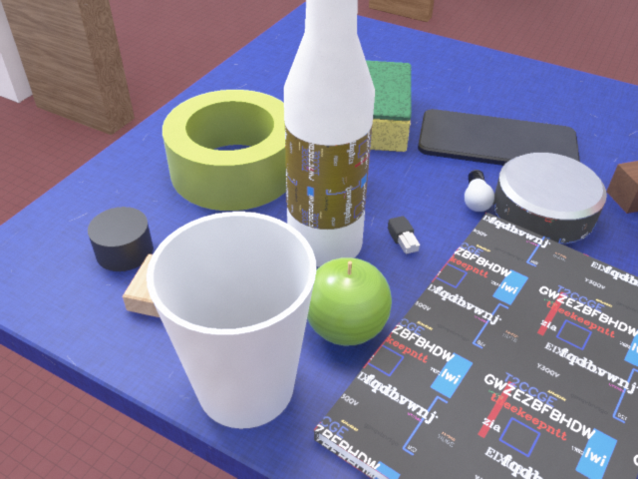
| the cap at [121, 239] camera distance | 47.5 cm |
| the bulb at [478, 192] observed depth | 52.8 cm |
| further back: the cup at [234, 293] or the plug at [403, 234] | the plug |
